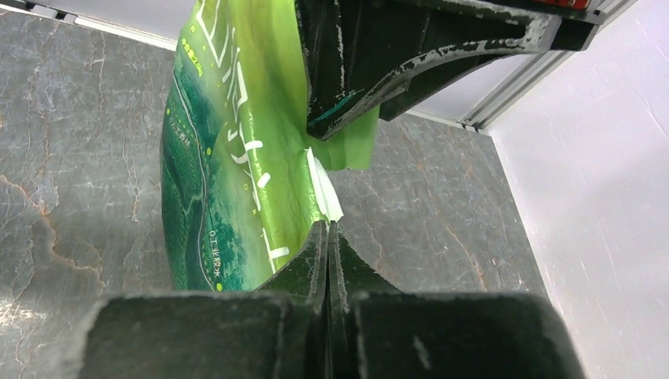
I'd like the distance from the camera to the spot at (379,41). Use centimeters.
The camera is 13.5 centimeters from the spot at (379,41).
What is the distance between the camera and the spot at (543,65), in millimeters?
The camera is 526 millimeters from the spot at (543,65).
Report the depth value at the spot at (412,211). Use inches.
That's 17.5 inches.
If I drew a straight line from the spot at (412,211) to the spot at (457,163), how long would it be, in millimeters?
roughly 144 millimeters
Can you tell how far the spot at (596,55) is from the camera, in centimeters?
Its depth is about 47.5 centimeters.
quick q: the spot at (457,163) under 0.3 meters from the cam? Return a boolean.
false
